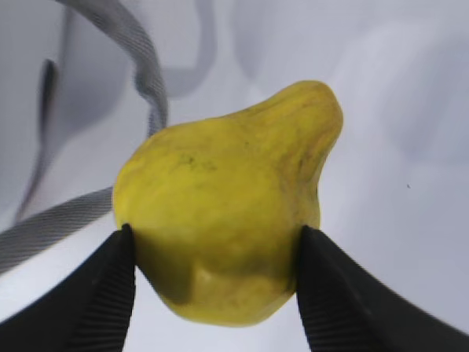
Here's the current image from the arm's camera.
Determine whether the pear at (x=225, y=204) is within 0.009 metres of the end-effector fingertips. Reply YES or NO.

NO

